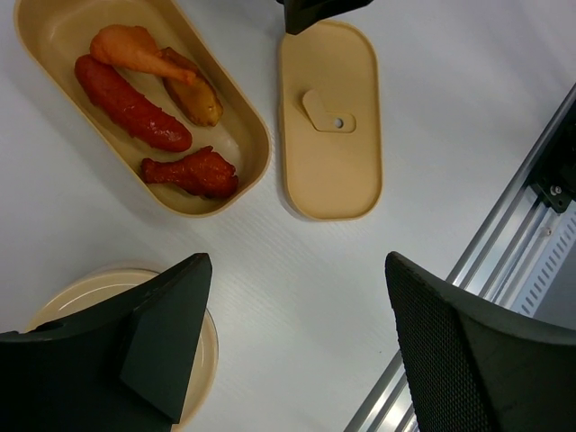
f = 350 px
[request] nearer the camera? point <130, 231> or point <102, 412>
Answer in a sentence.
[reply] In the depth comparison of point <130, 231> and point <102, 412>, the closer one is point <102, 412>.
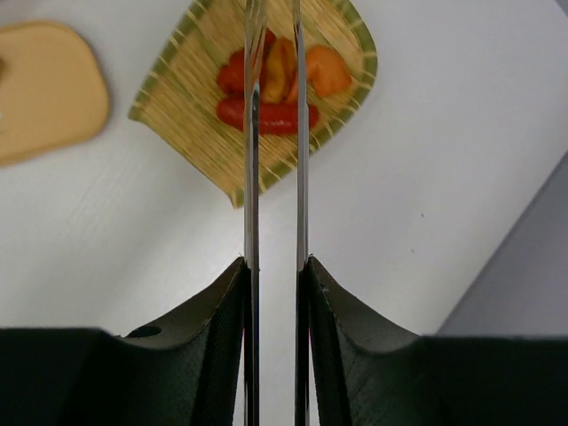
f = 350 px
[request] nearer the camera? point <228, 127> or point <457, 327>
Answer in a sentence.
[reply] In the depth comparison of point <228, 127> and point <457, 327>, the closer one is point <228, 127>.
